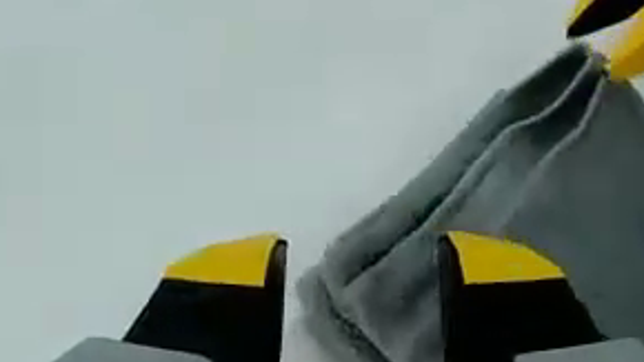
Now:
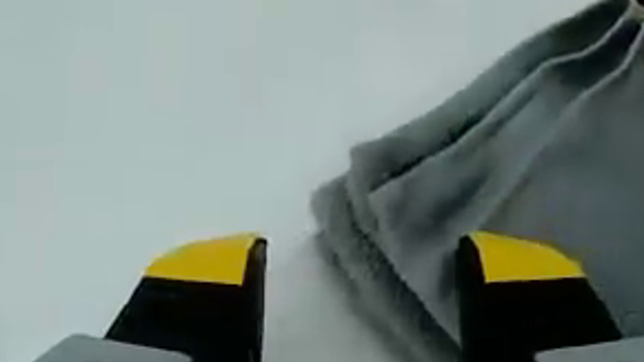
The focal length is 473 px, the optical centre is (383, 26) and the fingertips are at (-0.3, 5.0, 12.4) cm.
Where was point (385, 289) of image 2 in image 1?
out of view
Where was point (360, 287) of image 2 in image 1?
[347, 360]
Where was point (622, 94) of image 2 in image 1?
[587, 146]
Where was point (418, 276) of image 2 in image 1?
[397, 354]
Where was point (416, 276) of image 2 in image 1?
[395, 354]
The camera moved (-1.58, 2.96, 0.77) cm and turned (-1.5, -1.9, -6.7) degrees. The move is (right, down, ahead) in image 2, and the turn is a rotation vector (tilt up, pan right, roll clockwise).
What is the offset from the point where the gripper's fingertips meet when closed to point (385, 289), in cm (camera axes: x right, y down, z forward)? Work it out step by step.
In image 1: out of view, so can't triangulate
Depth ≈ 14.7 cm
Right of the camera ≈ 0.1 cm
Down from the camera ≈ 9.2 cm
Offset = (right, down, depth) − fingertips = (0.1, 9.2, 14.7) − (-0.3, 5.0, 12.4) = (0.4, 4.2, 2.3) cm
Between the fingers? no
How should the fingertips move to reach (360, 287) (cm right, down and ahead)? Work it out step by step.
In image 1: (347, 360)
Lens distortion: too large to triangulate
Depth ≈ 14.9 cm
Right of the camera ≈ -0.8 cm
Down from the camera ≈ 9.2 cm
Offset = (right, down, depth) − fingertips = (-0.8, 9.2, 14.9) − (-0.3, 5.0, 12.4) = (-0.5, 4.2, 2.5) cm
Between the fingers? no
